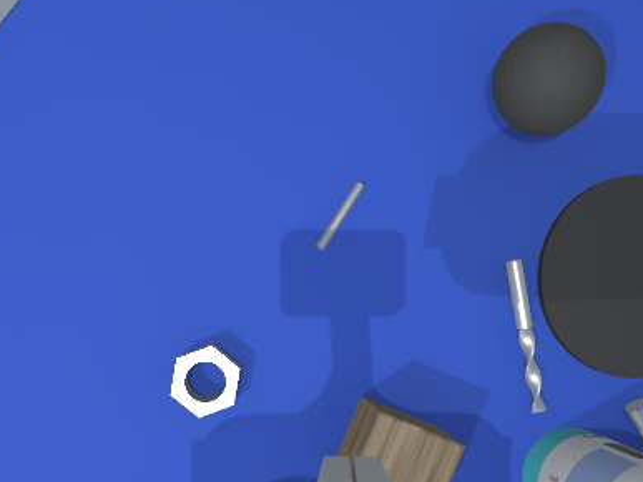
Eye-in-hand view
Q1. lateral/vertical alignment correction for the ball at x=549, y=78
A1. right by 80 mm, then up by 58 mm

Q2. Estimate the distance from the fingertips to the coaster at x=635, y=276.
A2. 210 mm

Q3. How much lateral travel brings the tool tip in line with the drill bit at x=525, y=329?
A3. right by 85 mm

